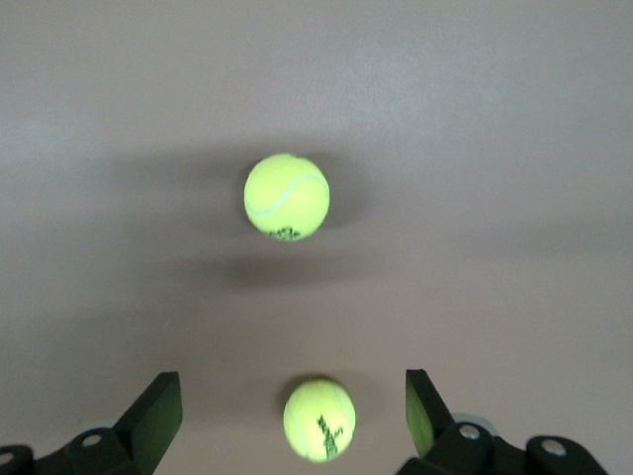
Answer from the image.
range to the spot at (556, 189) ... 34.3 centimetres
depth offset the spot at (528, 366) relative to the spot at (505, 146) ... 5.8 centimetres
Euclidean distance the spot at (351, 268) to the spot at (98, 28) ... 29.3 centimetres
